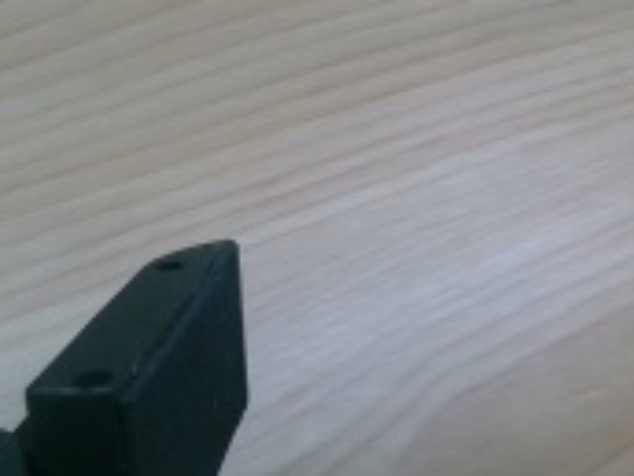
Estimate how far from the lens the spot at pixel (473, 418) is. I need it in centimetres. No need to be exact. I'd estimate 13 centimeters.
In terms of distance from the camera, does the spot at pixel (562, 363) exceed the spot at pixel (621, 116)? Yes or no? no
What's the distance from my viewpoint to the spot at pixel (178, 267) (centimetres)? No need to be exact. Depth: 9 centimeters.
